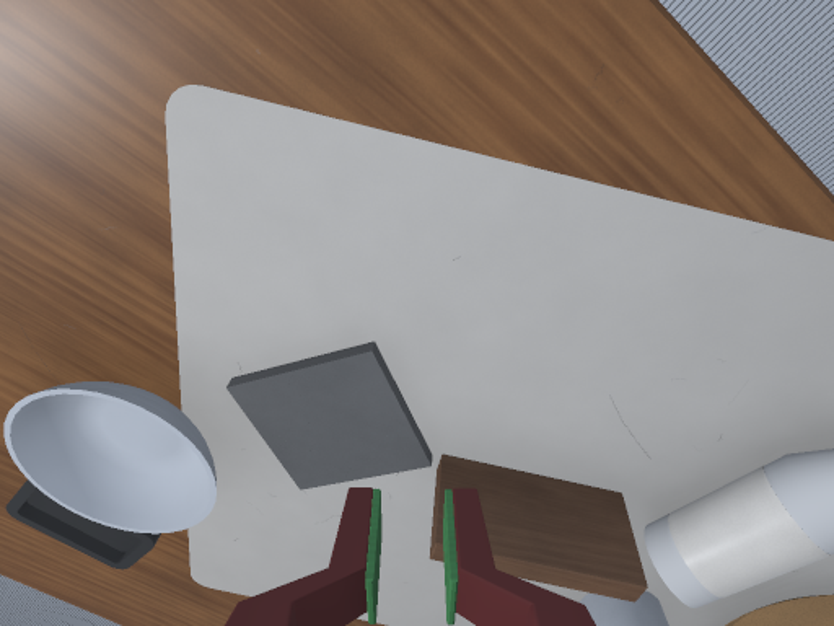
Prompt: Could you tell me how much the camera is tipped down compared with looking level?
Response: 56 degrees

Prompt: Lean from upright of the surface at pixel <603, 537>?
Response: 0 degrees

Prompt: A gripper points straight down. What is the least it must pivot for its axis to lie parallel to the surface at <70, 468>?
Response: 37 degrees

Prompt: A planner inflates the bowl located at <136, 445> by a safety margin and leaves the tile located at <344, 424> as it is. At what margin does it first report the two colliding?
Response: 2.3 cm

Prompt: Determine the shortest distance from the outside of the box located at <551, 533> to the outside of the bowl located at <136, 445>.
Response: 11.0 cm

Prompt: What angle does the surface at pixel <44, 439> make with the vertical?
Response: 35 degrees

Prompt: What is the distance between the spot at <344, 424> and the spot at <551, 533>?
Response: 11.3 cm

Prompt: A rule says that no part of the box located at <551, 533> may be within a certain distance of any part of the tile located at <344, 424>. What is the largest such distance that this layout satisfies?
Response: 0.4 cm

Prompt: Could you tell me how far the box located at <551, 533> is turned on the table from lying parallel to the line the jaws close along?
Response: 11 degrees

